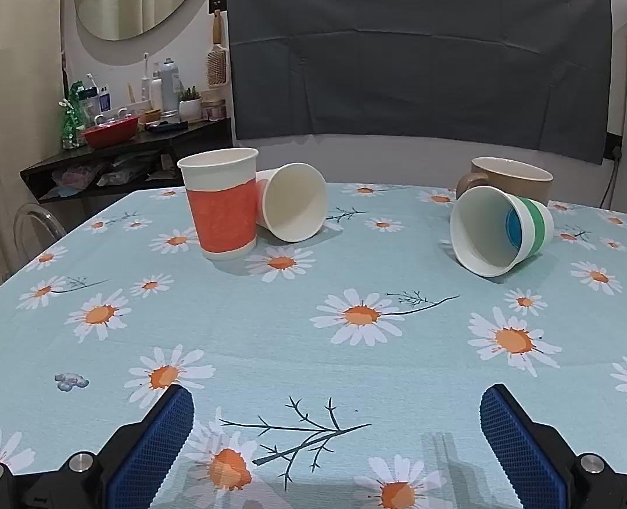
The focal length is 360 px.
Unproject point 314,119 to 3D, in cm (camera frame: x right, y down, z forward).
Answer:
(0.0, -38.7, 97.7)

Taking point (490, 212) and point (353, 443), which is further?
point (490, 212)

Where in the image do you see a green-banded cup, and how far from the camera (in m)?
(502, 230), 0.284 m

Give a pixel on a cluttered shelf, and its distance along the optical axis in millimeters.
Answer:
(121, 142), 840 millimeters

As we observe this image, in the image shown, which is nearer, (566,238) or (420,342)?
(420,342)

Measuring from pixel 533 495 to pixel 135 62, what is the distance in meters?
1.306

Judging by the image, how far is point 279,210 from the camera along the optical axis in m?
0.329

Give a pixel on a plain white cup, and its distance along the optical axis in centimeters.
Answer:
[294,201], 33.8 centimeters

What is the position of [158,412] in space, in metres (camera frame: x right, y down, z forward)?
(-0.044, 0.043, 0.087)

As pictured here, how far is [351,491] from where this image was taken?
12.3 centimetres

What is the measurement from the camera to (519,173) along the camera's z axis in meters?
0.370

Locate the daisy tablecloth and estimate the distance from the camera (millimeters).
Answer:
(336, 328), 224 millimeters

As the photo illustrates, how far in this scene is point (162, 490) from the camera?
0.400 feet

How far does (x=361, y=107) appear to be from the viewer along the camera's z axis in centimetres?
93.5

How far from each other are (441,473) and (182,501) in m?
0.113

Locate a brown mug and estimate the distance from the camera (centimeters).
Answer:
(511, 180), 31.8 centimeters

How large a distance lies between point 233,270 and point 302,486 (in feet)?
0.654

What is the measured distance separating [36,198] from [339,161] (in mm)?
1011

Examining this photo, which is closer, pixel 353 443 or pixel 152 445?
pixel 152 445

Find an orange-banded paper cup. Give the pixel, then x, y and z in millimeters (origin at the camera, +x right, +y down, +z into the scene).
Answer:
[221, 204], at (-75, -42, 285)

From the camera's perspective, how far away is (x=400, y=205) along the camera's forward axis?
0.430 m

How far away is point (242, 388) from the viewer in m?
0.180

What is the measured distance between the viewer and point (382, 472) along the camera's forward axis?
5.13 inches
